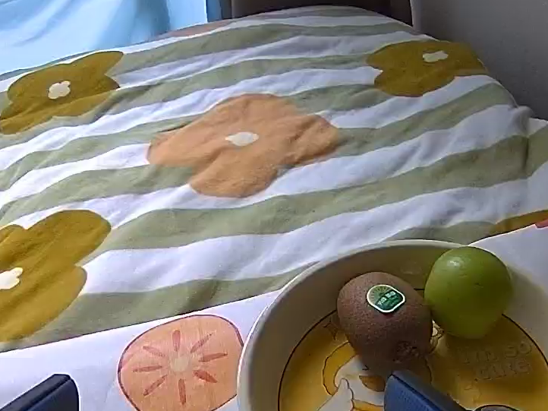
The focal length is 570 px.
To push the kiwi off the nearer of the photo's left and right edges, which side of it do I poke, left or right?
Left.
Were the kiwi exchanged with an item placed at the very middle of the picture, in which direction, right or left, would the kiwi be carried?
Left.
